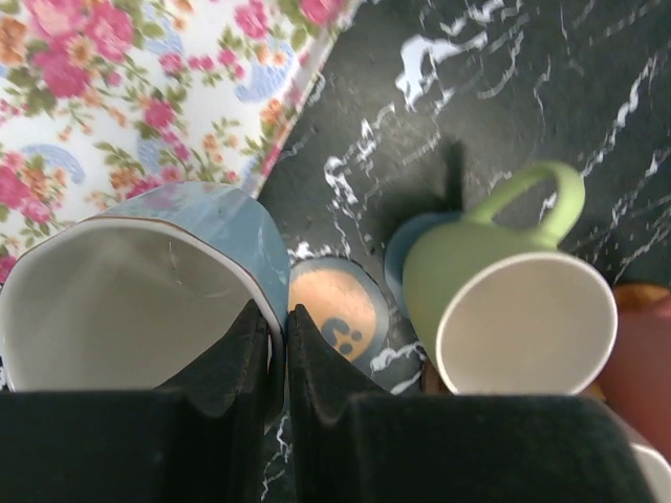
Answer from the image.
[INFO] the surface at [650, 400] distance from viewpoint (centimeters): 26.5
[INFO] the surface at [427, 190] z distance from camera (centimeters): 29.4
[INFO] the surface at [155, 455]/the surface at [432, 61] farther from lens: surface at [432, 61]
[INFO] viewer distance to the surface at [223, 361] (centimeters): 9.0
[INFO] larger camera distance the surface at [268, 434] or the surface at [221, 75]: surface at [268, 434]
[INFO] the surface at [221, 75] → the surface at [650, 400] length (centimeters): 29.9
